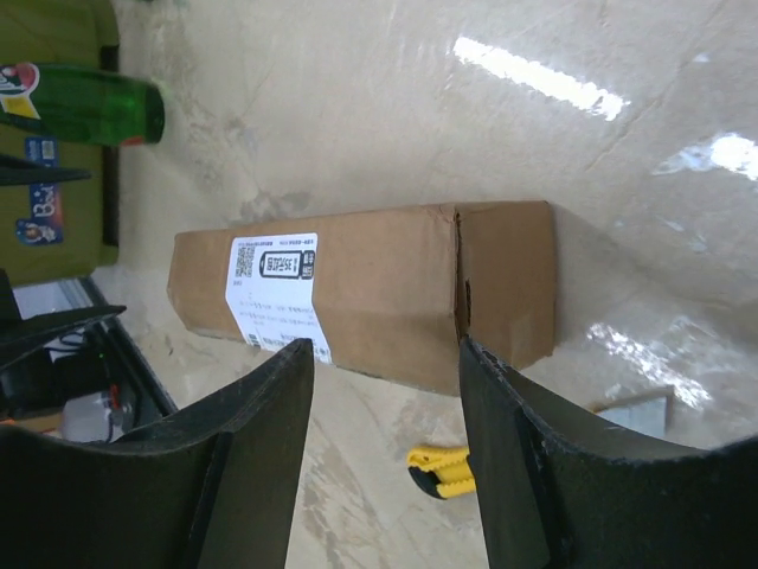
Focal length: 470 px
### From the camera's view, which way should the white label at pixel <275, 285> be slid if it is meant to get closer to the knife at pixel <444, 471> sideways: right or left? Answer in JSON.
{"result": "right"}

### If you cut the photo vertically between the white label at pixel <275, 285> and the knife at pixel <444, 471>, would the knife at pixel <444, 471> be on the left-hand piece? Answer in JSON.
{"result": "no"}

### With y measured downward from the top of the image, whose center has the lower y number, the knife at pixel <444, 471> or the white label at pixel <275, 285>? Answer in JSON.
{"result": "the white label"}

